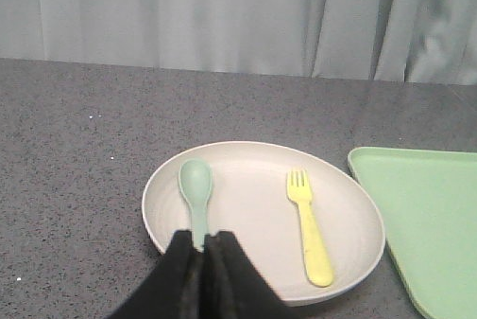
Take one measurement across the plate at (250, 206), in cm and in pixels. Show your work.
Actual size ≈ 22.1 cm
Opposite edges: (156, 170), (377, 261)
Apparent size = sqrt((377 - 156)^2 + (261 - 170)^2) = 239 px
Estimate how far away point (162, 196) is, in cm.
45.9
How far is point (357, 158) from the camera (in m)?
0.565
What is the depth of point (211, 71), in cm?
77.5
